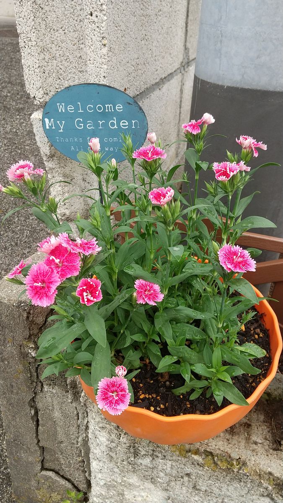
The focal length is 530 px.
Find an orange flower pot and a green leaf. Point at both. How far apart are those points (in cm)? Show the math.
Orange flower pot: at (195, 421), depth ≈ 63.2 cm
Green leaf: at (100, 364), depth ≈ 60.7 cm
Gap across the image ≈ 13.3 cm
Depth gap = 63.2 - 60.7 = 2.5 cm
Total distance = sqrt(gap across the image^2 + depth gap^2) = sqrt(13.3^2 + 2.5^2) = 13.5 cm
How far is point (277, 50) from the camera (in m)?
0.761
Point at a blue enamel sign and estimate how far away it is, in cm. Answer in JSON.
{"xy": [92, 119], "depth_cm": 75.6}
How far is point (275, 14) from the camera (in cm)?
74.0
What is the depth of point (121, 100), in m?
0.731
